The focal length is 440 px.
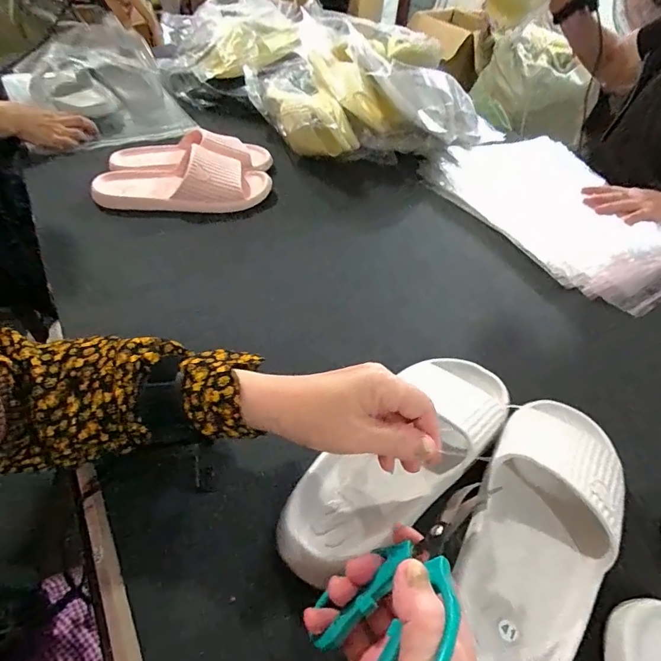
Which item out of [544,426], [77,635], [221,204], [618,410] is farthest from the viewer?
[221,204]

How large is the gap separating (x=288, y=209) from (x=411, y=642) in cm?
61.0

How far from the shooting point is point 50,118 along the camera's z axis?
777mm

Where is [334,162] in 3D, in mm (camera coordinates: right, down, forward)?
(7, -315, 824)

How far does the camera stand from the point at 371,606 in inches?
10.57

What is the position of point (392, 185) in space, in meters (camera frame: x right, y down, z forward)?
(0.111, -0.258, 0.780)

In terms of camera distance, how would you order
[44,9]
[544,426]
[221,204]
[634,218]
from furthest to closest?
[44,9]
[634,218]
[221,204]
[544,426]

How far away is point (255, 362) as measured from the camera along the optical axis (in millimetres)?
335

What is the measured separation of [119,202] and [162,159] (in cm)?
14.0

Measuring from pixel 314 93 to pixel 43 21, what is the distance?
1201 mm

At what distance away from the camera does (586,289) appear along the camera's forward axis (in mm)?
612

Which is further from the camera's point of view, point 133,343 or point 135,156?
point 135,156

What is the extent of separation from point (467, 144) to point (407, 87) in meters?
0.177

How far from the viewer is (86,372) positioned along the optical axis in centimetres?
32.4

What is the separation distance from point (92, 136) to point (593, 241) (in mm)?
939

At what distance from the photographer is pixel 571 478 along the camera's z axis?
0.342 m

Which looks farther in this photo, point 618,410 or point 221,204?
point 221,204

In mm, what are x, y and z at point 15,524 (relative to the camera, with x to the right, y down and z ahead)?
(-350, 216, 488)

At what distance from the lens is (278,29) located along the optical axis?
95.0 cm

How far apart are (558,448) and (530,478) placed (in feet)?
0.148

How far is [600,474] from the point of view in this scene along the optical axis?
1.165 ft

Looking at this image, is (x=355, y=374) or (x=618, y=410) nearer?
(x=355, y=374)

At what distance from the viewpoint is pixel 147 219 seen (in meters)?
0.669
